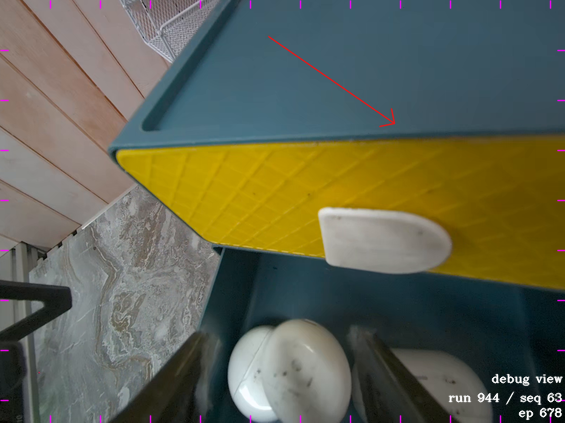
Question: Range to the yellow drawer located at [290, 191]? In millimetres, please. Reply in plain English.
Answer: The z-distance from the camera to the yellow drawer located at [290, 191] is 76 mm.

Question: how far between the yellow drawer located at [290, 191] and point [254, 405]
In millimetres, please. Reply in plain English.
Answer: As the crow flies, the yellow drawer located at [290, 191] to point [254, 405] is 143 mm.

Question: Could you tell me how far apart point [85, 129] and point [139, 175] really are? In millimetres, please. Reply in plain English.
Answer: Point [85, 129] and point [139, 175] are 441 mm apart.

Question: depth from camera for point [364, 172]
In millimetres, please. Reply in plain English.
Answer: The camera's distance to point [364, 172] comes out to 63 mm.

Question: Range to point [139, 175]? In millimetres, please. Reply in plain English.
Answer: The z-distance from the camera to point [139, 175] is 87 mm.

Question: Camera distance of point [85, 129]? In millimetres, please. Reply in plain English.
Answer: Relative to the camera, point [85, 129] sits at a depth of 405 mm.

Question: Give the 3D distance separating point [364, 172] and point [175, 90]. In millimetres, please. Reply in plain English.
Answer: The Euclidean distance from point [364, 172] to point [175, 90] measures 82 mm.

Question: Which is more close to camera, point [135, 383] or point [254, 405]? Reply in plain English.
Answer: Of point [135, 383] and point [254, 405], the camera is closer to point [254, 405].

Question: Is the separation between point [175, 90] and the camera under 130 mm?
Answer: yes

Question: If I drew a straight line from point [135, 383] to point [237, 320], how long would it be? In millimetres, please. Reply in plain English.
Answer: The 3D distance between point [135, 383] and point [237, 320] comes to 177 mm.

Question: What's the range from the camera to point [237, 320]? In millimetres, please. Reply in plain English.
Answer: Looking through the camera, point [237, 320] is about 184 mm away.

